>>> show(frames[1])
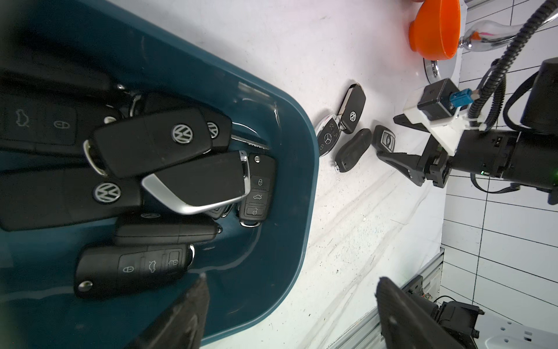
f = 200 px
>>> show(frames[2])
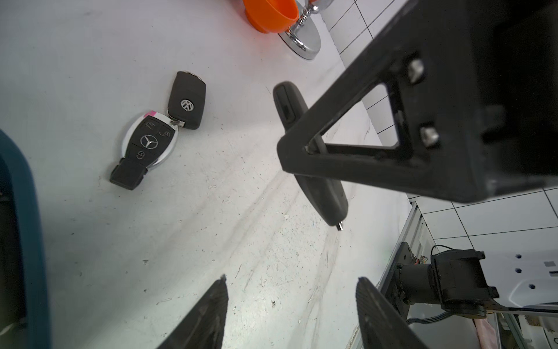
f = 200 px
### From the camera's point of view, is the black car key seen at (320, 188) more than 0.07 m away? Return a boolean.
True

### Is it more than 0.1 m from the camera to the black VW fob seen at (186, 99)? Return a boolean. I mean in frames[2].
True

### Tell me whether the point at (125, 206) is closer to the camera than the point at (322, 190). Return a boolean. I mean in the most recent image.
False

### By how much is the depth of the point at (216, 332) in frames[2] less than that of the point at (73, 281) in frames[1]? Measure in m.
0.054 m

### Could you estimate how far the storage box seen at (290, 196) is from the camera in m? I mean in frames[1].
About 0.198 m

